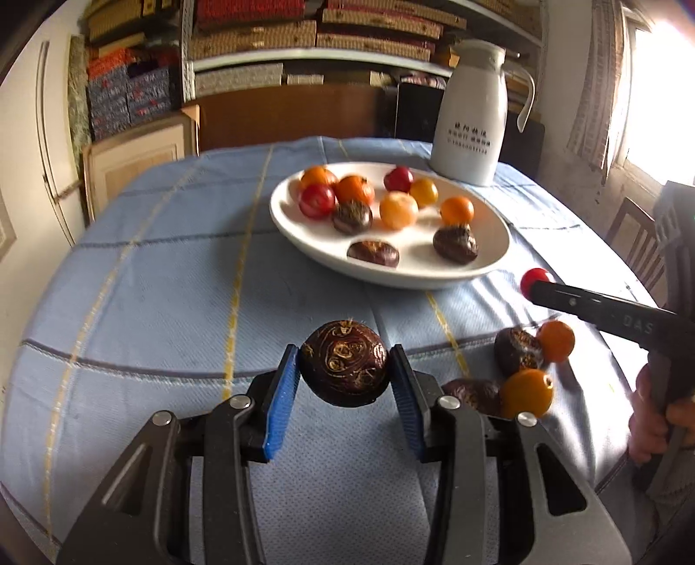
**Estimate depth: the blue checked tablecloth seen at x=152, y=304. (Unit: m) A rough figure will do.**
About 0.19 metres

**Order the spot at x=149, y=113 and the spot at x=544, y=168 by distance to the camera: which is closest?**
The spot at x=149, y=113

**What is the distance between the camera and the spot at x=509, y=270? (Unit: m) A rough figure will do.**
About 0.25 metres

**what is distance between the spot at x=356, y=498 and the blue checked tablecloth seen at x=152, y=304
(Unit: m) A rough figure will do.**
About 0.21 metres

**Quick one: depth of the spot at x=161, y=397? (Unit: m) A rough figure will do.**
About 0.13 metres

**Any idea how far the spot at x=509, y=270 is from the spot at x=197, y=273? (Unit: m) A rough figure will do.**
About 0.32 metres

**Does the spot at x=197, y=273 lie beyond 0.1 metres of the camera?**
Yes

